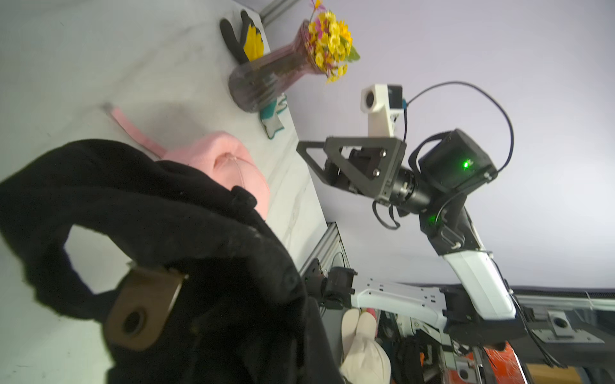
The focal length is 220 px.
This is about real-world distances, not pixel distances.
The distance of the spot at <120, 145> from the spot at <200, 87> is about 16.1 inches.
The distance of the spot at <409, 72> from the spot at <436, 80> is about 2.9 inches.
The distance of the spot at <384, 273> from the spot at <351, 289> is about 16.4 inches.
